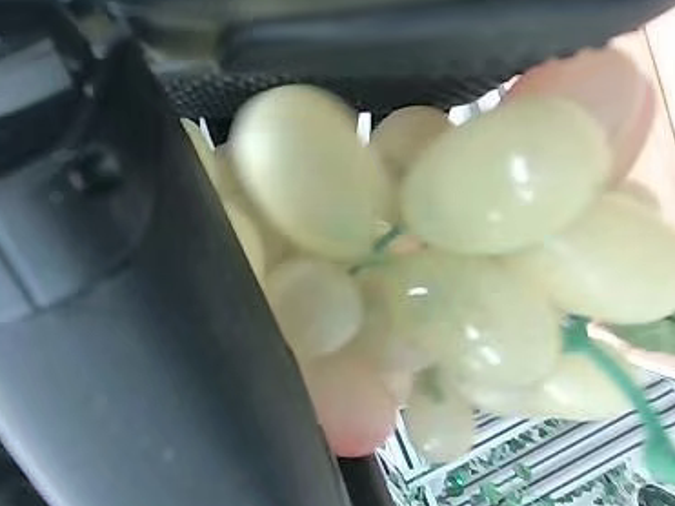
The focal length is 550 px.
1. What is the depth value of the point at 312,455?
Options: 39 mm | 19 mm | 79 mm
79 mm
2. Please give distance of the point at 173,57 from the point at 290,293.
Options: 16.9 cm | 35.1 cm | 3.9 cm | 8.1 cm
3.9 cm
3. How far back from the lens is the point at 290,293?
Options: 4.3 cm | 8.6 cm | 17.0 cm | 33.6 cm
8.6 cm
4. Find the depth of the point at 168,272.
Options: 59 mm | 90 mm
59 mm
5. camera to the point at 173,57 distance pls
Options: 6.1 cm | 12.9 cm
6.1 cm
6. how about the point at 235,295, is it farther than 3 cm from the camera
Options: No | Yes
Yes
